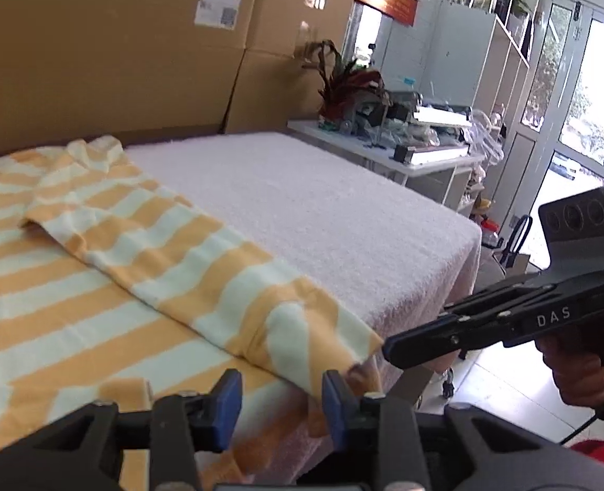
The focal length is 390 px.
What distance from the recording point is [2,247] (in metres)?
0.238

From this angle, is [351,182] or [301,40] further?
[301,40]

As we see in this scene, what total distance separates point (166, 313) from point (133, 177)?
21.0 centimetres

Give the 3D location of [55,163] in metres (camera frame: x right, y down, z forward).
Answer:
(-0.260, -0.093, 0.349)

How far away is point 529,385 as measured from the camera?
1278mm

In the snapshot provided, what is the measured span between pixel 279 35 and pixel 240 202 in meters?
0.416

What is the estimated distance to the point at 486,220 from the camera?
1.947 metres

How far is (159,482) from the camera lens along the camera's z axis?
0.186 feet

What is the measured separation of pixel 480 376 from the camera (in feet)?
4.201

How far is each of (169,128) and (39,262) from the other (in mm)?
388

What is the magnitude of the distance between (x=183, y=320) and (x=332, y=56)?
743 millimetres

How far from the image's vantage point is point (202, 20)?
0.497 metres

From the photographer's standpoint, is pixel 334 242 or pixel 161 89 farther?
pixel 161 89

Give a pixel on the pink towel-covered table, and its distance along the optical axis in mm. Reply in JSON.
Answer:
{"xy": [332, 207], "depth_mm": 429}

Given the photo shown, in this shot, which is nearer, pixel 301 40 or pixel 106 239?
pixel 106 239

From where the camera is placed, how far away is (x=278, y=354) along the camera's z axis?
7.76 inches

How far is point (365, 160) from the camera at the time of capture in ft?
2.373

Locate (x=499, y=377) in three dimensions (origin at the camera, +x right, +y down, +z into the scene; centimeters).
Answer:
(76.1, 48.5, 129.3)

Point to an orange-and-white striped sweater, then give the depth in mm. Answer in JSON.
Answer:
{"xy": [33, 269], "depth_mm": 227}
